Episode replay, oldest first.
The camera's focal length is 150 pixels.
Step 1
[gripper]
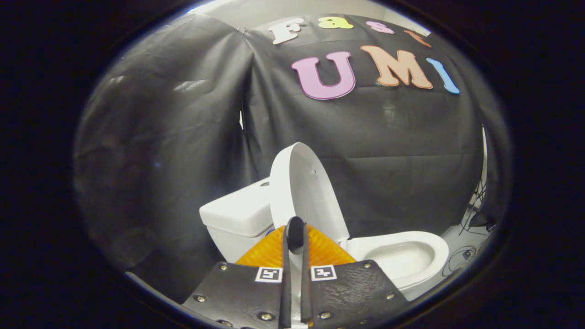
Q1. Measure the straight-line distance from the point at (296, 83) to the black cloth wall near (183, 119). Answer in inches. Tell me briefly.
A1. Around 23.4 inches, point to point.

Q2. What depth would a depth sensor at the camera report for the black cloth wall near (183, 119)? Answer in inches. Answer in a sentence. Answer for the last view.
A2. That's 15.6 inches.

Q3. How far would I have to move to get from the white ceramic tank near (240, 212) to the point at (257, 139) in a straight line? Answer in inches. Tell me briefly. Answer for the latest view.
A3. Close to 22.1 inches.

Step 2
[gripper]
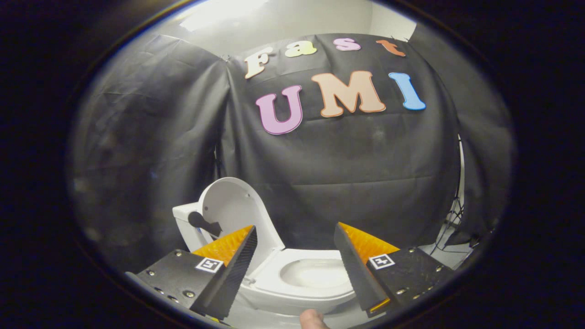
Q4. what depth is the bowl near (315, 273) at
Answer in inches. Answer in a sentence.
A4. Its depth is about 18.1 inches.

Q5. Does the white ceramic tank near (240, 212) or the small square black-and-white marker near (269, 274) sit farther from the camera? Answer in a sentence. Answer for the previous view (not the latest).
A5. I'd go with the white ceramic tank.

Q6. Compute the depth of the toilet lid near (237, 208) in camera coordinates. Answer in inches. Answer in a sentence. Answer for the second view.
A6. Its depth is about 20.7 inches.

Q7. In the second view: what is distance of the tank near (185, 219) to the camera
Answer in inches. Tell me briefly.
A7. Close to 12.2 inches.

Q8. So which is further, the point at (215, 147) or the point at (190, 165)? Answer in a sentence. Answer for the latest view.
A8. The point at (215, 147) is further away.

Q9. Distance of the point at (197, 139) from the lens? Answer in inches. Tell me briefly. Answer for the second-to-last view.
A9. 17.0 inches from the camera.

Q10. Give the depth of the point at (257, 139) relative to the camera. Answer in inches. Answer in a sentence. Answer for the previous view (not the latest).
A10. The camera is 26.5 inches from the point at (257, 139).

